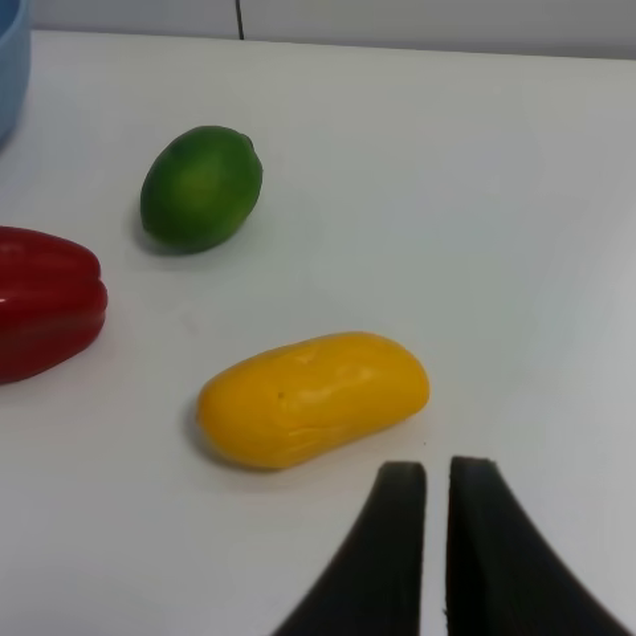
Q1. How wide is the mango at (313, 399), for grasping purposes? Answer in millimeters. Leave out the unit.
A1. 55

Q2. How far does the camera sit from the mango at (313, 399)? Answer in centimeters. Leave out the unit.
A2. 37.0

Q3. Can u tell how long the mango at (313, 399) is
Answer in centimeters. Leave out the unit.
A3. 10.7

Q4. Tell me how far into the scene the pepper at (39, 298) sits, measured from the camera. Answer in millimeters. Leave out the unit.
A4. 389

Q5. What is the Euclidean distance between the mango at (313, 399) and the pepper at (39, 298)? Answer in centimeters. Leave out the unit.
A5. 14.4

